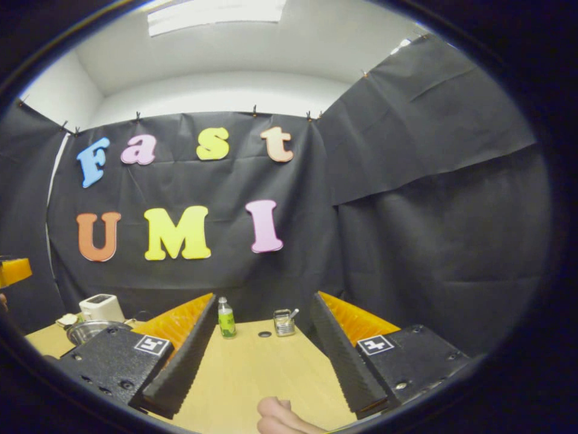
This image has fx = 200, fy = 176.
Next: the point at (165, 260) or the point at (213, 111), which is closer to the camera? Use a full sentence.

Out of the point at (165, 260) and the point at (213, 111), closest to the camera is the point at (165, 260).

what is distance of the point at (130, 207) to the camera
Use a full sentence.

The estimated depth of the point at (130, 207) from the camera is 79.0 cm.

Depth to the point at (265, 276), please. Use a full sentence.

The camera is separated from the point at (265, 276) by 97.5 cm.

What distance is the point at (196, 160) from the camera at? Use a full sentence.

In camera coordinates, the point at (196, 160) has a depth of 99.1 cm.

